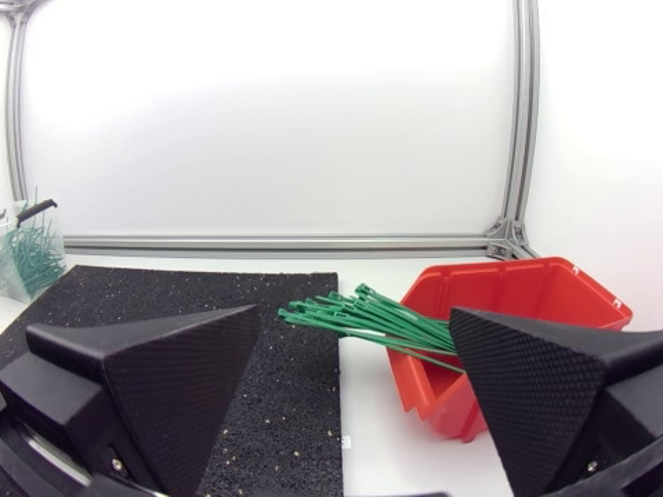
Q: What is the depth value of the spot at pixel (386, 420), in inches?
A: 11.0 in
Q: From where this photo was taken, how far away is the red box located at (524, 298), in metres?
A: 0.330 m
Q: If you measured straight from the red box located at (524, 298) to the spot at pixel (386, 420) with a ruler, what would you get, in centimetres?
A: 21.9 cm
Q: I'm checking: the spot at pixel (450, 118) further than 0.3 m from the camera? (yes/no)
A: Yes
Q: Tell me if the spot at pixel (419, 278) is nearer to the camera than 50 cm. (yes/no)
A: Yes
